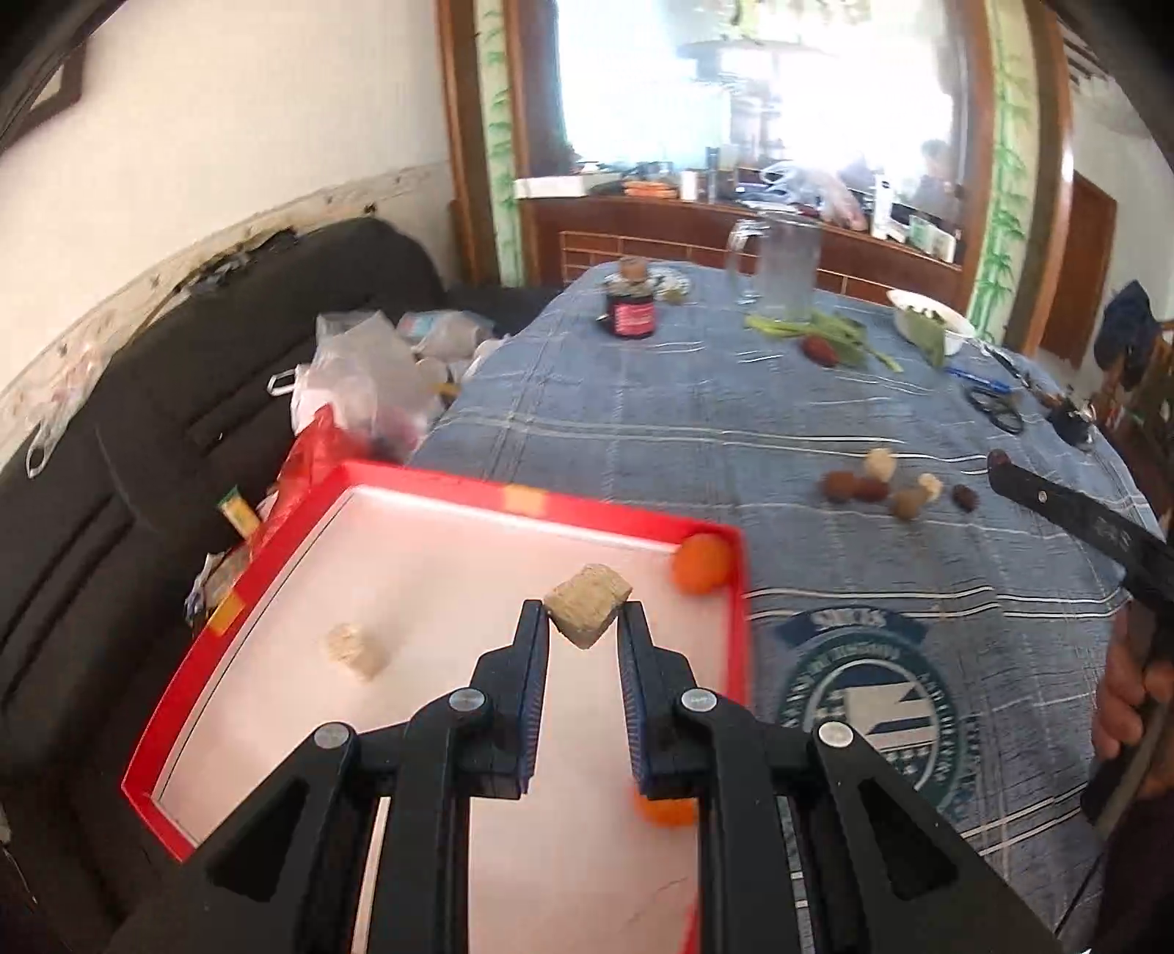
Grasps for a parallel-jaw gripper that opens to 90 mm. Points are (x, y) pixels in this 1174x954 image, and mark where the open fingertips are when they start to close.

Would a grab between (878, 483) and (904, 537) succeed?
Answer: No

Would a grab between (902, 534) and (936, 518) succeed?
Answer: No

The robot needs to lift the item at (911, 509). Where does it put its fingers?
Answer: [[895, 489], [917, 532]]

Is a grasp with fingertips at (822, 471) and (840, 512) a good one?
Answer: Yes

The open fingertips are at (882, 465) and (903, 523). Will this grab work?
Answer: No

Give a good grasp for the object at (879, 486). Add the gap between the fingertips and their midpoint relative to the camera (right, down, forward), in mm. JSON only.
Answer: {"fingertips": [[842, 464], [860, 525]], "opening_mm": 64, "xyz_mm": [193, -3, 285]}

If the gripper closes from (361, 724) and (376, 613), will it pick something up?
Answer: Yes

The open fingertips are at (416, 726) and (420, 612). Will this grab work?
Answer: No

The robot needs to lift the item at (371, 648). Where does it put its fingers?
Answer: [[329, 690], [395, 637]]

